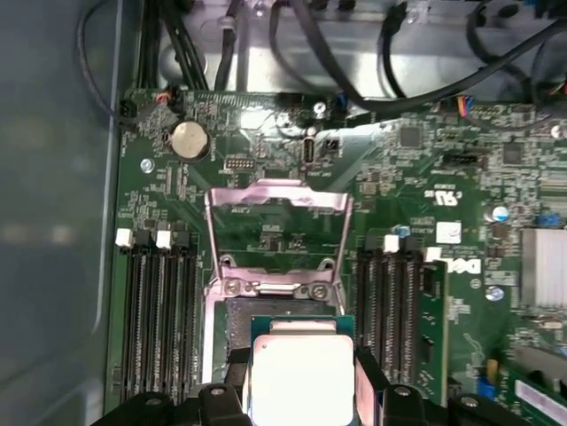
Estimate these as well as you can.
Operator: Tell me the distance from the viewpoint to the surface at column 439, row 40.
Robot: About 0.213 meters
Operator: How far away from the viewer does the open socket near column 237, row 320 sit?
Robot: About 0.188 meters
Operator: Please verify whether the lens is less than 0.077 meters from the surface at column 54, row 60.
Robot: No
Operator: Estimate the true distance between the surface at column 492, row 105 and the green motherboard near column 267, row 169.
Robot: About 0.133 meters
